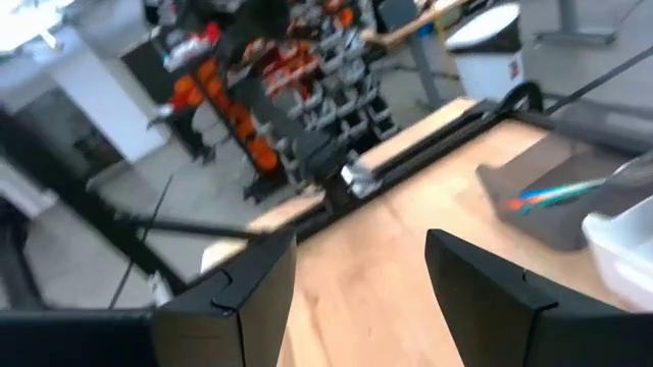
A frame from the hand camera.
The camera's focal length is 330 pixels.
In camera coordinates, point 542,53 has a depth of 2.6 m.
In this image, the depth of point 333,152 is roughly 0.6 m.
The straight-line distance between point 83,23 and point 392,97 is 3.9 m.
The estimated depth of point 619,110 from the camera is 0.4 m.
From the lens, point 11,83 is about 4.1 m away.
